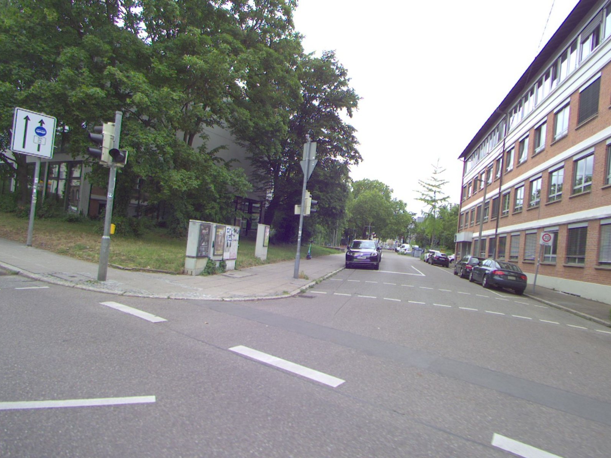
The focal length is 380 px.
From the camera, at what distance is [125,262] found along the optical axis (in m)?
10.5

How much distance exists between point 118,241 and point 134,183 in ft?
10.8

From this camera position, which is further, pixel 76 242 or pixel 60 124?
pixel 60 124

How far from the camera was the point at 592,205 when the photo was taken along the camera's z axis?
18144 mm

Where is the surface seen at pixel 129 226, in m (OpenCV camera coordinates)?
(-7.68, -0.11, 16.77)

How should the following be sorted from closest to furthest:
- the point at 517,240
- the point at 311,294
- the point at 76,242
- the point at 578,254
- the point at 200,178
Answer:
the point at 311,294 < the point at 76,242 < the point at 200,178 < the point at 578,254 < the point at 517,240

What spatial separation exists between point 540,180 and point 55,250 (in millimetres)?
29302

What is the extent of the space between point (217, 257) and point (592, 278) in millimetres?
17458

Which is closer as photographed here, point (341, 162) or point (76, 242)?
point (76, 242)

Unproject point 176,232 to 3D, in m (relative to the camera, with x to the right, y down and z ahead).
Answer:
(-7.07, 0.21, 21.01)

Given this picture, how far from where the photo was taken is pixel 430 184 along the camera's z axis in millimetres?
51574

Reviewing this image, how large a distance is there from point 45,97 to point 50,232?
4726 mm

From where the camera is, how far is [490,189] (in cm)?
3771

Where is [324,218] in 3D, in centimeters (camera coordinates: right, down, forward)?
(149, -73, 2838)

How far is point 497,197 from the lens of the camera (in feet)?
115

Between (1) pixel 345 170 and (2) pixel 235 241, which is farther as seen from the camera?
(1) pixel 345 170

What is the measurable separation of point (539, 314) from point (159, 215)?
81.4ft

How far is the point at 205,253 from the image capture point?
1099cm

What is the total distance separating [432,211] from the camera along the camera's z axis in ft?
169

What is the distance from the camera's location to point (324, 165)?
1132 inches

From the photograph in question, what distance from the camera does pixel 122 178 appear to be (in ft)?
48.3

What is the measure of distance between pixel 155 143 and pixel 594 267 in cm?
1984

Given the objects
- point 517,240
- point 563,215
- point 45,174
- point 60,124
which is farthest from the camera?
point 517,240
